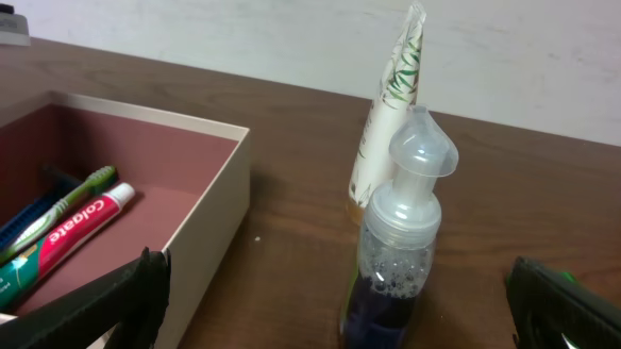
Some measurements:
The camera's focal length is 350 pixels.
> vertically in the picture, does the red Colgate toothpaste tube at (22, 272) go down or up to reach the toothbrush at (100, 180)?
Up
> Looking across the image horizontally, which side of the gripper fingers is the toothbrush at (100, 180) on?
Left
> Horizontally speaking, does the red Colgate toothpaste tube at (22, 272) need to move left or right to be in the middle of the image?
Right
> Assess: does a 300 mm forward motion of the gripper take the fingertips past the toothbrush at (100, 180)? Write 1 for yes and 0 for no.
1
